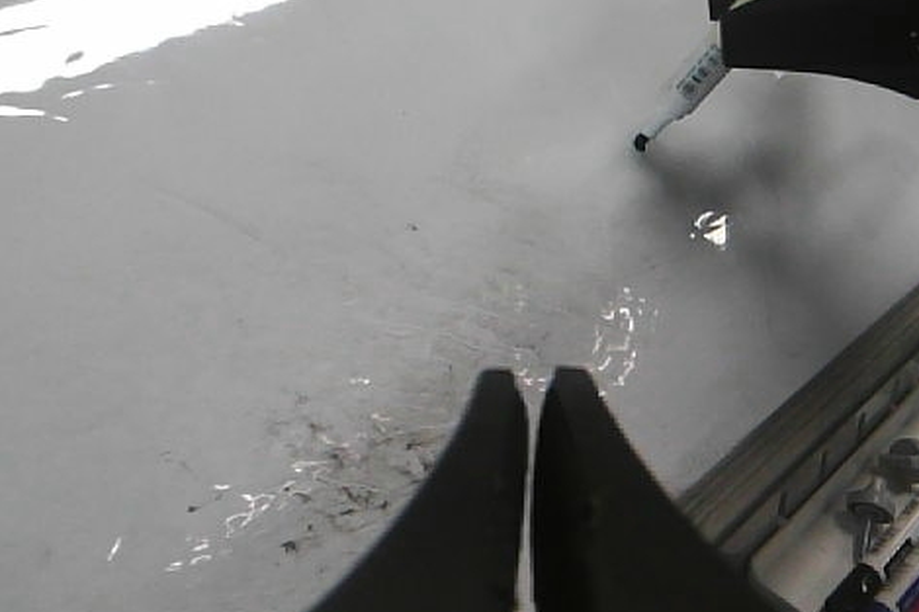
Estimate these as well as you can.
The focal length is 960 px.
From the end effector fingertips to the board at (x=298, y=167) it is 8 in.
